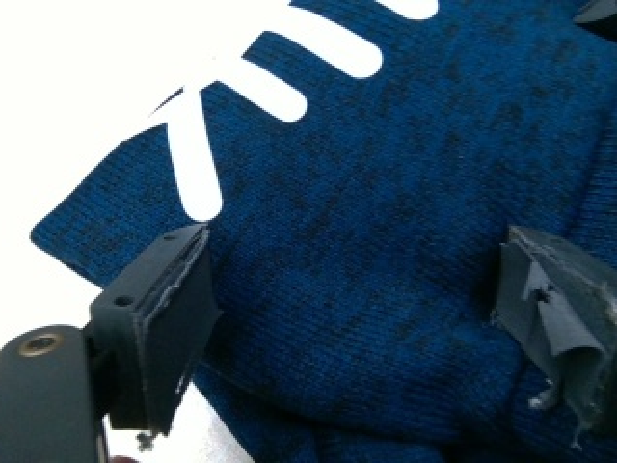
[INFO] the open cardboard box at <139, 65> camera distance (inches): not in this picture
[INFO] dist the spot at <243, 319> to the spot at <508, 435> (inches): 2.5
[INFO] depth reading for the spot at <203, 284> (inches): 3.5
